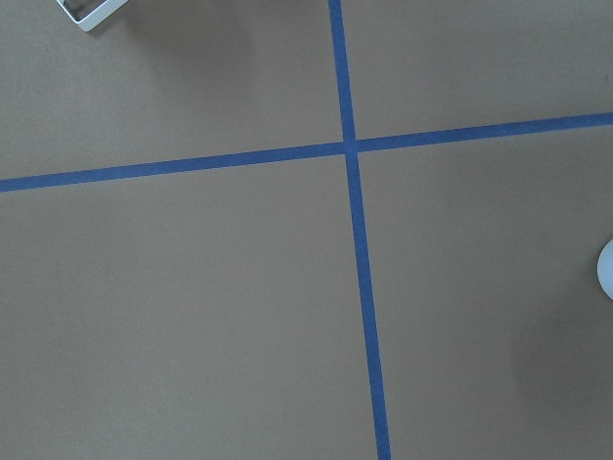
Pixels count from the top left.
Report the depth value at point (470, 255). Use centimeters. Approximately 35.6 cm
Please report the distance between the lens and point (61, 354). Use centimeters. Approximately 36.5 cm
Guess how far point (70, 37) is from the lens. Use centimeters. Approximately 37.6 cm
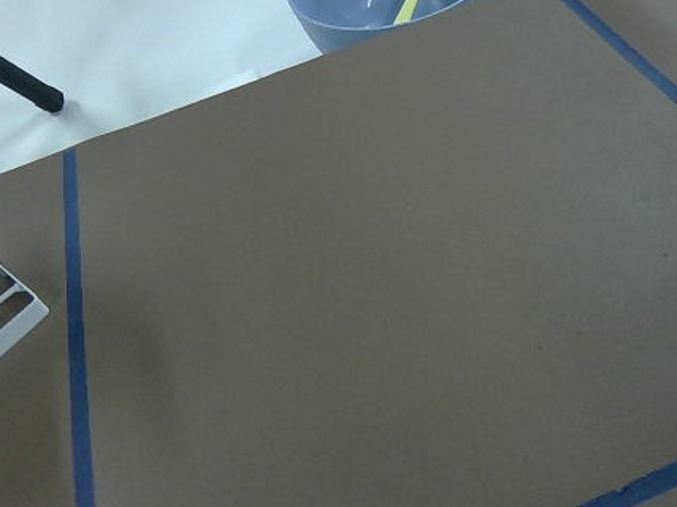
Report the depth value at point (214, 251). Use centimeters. Approximately 48.2 cm
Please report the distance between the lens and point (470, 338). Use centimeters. Approximately 39.1 cm
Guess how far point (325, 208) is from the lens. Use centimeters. Approximately 47.9 cm
